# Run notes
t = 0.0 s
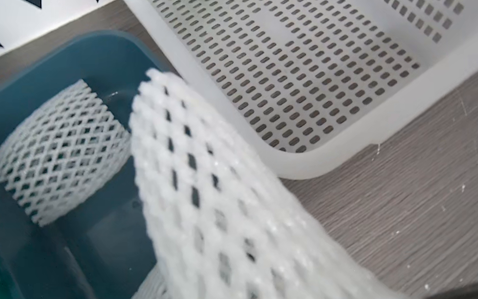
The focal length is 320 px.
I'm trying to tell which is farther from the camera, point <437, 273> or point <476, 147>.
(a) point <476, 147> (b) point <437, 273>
a
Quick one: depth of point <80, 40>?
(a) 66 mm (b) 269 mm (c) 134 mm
b
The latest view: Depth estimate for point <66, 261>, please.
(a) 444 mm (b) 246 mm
b
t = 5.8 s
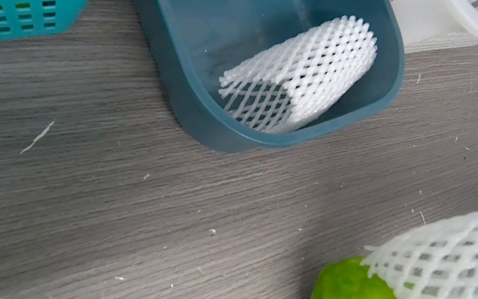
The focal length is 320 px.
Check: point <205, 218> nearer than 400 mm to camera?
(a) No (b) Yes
b
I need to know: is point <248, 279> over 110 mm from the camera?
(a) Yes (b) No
a
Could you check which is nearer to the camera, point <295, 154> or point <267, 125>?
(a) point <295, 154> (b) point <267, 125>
b
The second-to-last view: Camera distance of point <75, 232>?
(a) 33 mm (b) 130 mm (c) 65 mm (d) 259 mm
d
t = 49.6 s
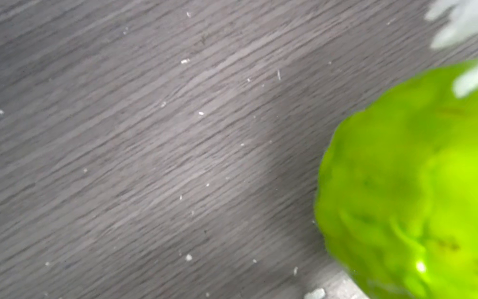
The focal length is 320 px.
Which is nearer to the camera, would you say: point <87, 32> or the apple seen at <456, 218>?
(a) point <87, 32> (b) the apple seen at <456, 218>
b
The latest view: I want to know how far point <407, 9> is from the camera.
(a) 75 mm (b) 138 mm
b
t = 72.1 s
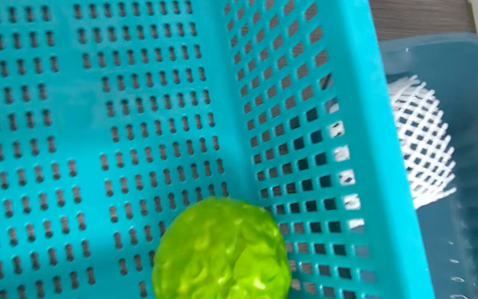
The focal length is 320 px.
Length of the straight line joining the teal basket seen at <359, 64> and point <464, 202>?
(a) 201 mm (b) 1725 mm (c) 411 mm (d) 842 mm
a
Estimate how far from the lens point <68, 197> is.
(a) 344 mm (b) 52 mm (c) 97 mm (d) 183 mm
d
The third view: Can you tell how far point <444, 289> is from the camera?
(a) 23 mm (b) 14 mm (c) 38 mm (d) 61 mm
d
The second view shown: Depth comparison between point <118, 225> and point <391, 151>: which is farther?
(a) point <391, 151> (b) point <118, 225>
a
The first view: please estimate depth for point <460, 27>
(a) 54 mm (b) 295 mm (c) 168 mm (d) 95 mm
b
